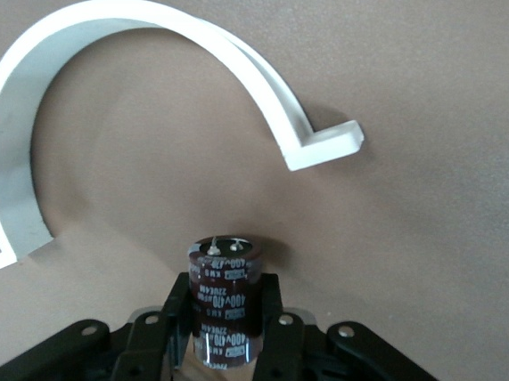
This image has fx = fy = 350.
Prompt: Suppose the capacitor and the white curved strip swapped positions. From the camera's view, which side of the capacitor would the white curved strip sit on, left or right?
Response: right

Prompt: Is a rightward sweep from the image centre the one that risks meeting the white curved strip?
Response: no

Prompt: If rows were numbered upward starting from the bottom edge, which of the white curved strip or the capacitor would be in a higher-numbered row?
Response: the white curved strip

Prompt: Taking image rows numbered from the bottom, is the row of the capacitor minus the row of the white curved strip negative or positive?
Response: negative

